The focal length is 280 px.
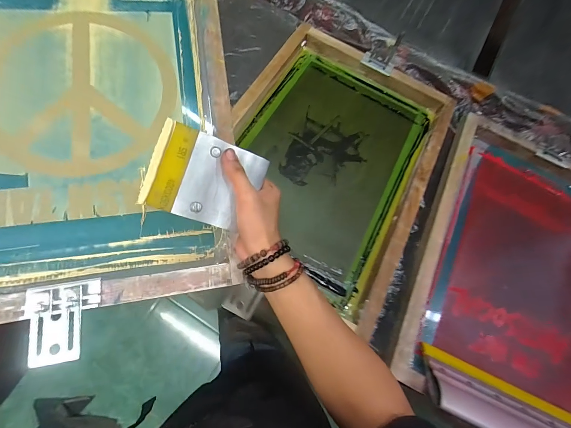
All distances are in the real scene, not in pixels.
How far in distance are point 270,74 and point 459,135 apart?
509 mm

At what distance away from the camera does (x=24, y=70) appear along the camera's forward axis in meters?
0.437

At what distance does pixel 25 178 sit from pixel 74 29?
0.862 feet

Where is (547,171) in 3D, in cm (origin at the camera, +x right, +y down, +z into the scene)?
(68.2, -11.0, 73.7)

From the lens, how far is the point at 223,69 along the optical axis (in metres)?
0.446

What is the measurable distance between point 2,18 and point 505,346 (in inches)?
41.82

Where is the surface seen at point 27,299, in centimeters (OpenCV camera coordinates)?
(-30.2, 10.0, 33.1)

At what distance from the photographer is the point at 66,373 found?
4.224 feet

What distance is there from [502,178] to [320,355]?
0.775 meters

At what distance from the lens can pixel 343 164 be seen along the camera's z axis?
2.205 feet

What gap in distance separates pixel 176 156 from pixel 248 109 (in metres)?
0.370

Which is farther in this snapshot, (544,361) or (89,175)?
(544,361)

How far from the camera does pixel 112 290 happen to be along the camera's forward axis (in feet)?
1.140

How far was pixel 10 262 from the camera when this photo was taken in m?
0.376

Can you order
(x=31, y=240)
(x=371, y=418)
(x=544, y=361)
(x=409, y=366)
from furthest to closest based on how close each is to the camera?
(x=544, y=361) → (x=409, y=366) → (x=31, y=240) → (x=371, y=418)

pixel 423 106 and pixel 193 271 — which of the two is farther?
pixel 423 106

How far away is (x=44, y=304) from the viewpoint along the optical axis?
32.9 cm

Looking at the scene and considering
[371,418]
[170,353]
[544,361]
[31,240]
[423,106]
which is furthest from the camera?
[170,353]

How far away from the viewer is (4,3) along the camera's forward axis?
1.528 ft

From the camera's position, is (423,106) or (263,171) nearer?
(263,171)

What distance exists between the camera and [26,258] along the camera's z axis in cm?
38.1

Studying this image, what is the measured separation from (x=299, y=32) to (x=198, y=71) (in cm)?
40.2

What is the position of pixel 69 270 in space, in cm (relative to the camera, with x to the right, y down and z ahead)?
(-29.1, 7.7, 38.1)
